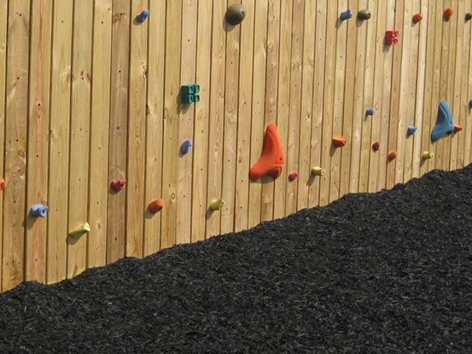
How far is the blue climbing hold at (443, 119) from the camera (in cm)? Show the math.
Opposite edges: (445, 100), (433, 142)
Actual size ≈ 34.1 cm
Apparent size = √((445 - 433)² + (142 - 100)²) = 44 px
Focal length ≈ 820 px
Depth = focal length · actual size / apparent size = 820 · 34.1 / 44 = 635.5 cm
